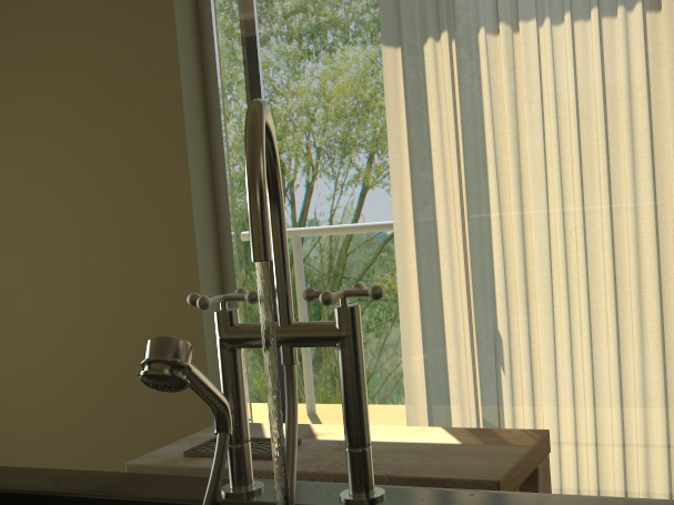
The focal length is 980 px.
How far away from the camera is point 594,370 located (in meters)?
3.14

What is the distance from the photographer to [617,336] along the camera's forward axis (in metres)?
3.10

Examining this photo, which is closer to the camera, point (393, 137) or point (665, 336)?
point (665, 336)

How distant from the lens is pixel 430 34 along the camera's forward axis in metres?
3.30

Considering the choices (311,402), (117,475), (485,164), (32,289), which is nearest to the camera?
(117,475)

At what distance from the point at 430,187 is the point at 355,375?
227 cm

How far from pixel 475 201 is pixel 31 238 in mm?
1955

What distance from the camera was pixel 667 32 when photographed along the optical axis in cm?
298

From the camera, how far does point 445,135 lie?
10.8 feet

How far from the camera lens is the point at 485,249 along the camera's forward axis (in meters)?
3.28

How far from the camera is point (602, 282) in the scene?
122 inches

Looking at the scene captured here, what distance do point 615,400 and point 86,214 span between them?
220 centimetres

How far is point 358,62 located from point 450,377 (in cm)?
121

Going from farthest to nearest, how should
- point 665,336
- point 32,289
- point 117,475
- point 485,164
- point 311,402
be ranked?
point 32,289 > point 311,402 > point 485,164 > point 665,336 > point 117,475

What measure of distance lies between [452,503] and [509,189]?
2.22m

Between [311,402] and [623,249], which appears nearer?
[623,249]

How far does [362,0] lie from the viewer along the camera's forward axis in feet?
11.9

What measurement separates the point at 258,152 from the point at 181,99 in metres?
2.94

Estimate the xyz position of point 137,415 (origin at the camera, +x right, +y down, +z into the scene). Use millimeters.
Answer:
(-810, 662, 3994)

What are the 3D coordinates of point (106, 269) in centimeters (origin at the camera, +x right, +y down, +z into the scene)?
(-93, 7, 400)

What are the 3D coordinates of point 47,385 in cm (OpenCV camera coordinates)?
(-123, 57, 419)

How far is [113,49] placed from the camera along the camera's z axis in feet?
12.8
